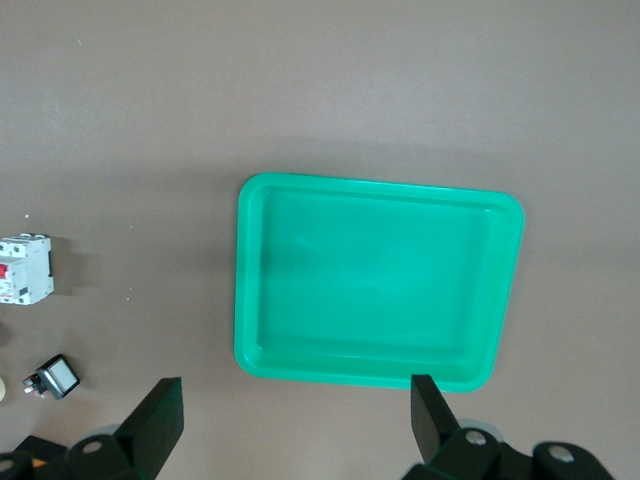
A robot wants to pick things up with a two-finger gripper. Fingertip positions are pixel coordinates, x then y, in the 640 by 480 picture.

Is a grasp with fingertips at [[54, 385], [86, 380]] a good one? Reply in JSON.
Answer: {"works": true}

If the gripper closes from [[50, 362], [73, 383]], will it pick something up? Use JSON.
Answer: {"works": false, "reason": "too_narrow"}

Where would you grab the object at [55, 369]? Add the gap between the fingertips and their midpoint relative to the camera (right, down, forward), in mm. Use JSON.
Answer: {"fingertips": [[43, 355], [80, 391]], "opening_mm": 69, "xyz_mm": [-356, 180, 524]}

